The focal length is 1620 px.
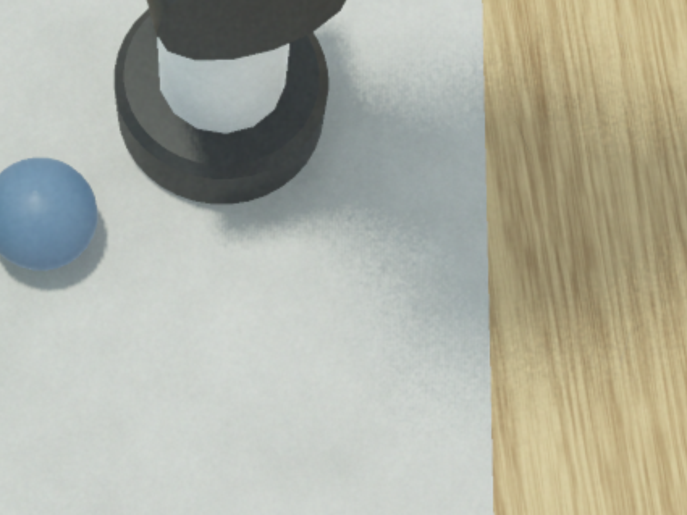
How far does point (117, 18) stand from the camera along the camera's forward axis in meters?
0.67

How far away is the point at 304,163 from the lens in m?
0.65

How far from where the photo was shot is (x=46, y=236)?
596mm

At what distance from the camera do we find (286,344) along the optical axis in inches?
24.73

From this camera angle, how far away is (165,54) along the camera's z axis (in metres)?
0.58

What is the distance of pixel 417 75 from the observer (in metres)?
0.67

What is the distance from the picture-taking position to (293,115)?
0.62 meters

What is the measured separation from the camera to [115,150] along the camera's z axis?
648 millimetres

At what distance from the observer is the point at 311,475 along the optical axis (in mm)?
612
